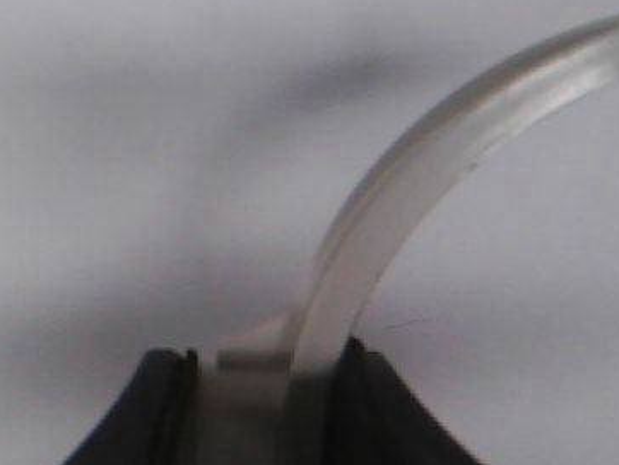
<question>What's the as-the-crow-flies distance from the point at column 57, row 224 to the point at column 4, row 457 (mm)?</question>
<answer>65</answer>
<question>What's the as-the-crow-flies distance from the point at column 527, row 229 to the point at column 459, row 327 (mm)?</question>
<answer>35</answer>
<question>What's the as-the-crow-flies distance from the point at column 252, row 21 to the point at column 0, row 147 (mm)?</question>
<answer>75</answer>
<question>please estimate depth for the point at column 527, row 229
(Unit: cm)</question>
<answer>24.9</answer>
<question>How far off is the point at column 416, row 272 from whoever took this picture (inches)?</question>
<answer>9.6</answer>
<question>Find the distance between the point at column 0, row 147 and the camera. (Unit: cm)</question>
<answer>21.7</answer>
